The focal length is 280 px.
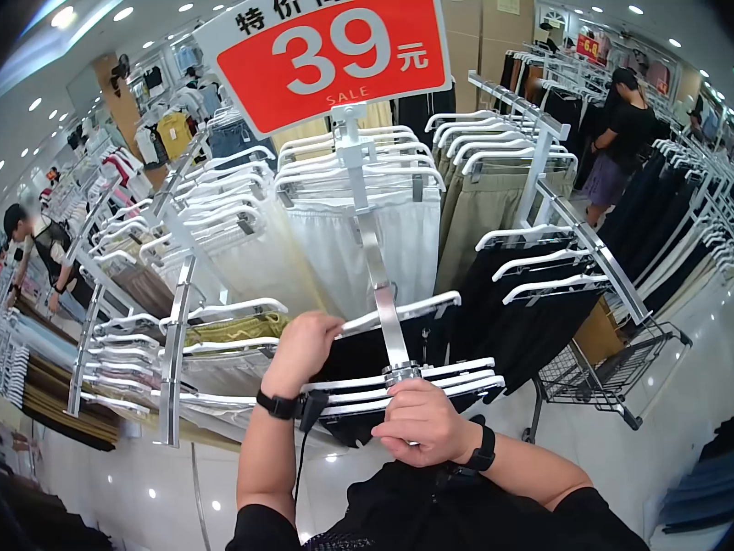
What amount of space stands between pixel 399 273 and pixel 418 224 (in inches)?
6.49

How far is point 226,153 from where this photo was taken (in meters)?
1.512

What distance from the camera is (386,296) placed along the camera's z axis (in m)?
0.411

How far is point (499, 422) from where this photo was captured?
1.256 meters

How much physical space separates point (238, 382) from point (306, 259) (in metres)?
0.374

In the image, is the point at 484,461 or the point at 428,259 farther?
the point at 428,259

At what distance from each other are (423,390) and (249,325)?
46.9cm

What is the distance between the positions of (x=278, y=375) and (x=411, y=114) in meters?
1.800

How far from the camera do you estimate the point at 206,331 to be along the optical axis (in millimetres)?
605

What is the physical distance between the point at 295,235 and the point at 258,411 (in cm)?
43.0

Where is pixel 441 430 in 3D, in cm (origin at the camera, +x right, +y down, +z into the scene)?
(8.0, 16.8, 26.5)

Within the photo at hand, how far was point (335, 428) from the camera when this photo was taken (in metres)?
0.734

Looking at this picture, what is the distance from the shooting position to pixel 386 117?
1.578 m

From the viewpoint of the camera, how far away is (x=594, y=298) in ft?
1.811

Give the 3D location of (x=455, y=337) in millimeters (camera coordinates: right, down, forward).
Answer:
(319, 224, 964)

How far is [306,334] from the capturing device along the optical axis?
402 millimetres

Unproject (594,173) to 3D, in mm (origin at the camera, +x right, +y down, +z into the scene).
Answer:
(1619, -746, 1421)

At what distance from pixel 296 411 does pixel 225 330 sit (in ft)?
1.126

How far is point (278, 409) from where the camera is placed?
1.165 ft
